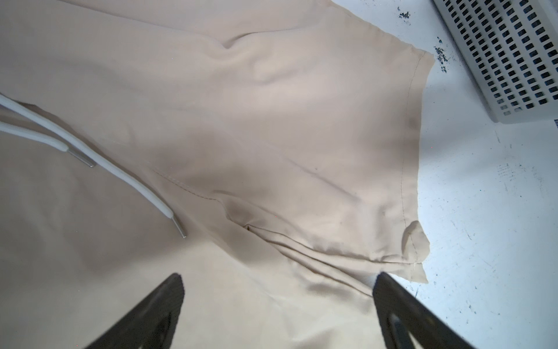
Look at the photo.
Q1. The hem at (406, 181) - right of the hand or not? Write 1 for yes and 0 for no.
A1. 1

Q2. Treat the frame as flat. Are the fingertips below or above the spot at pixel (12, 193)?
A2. below

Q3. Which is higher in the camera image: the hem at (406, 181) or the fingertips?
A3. the hem at (406, 181)

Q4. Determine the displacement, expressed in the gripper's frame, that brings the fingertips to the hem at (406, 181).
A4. right 16.7 cm; down 3.7 cm; forward 15.5 cm

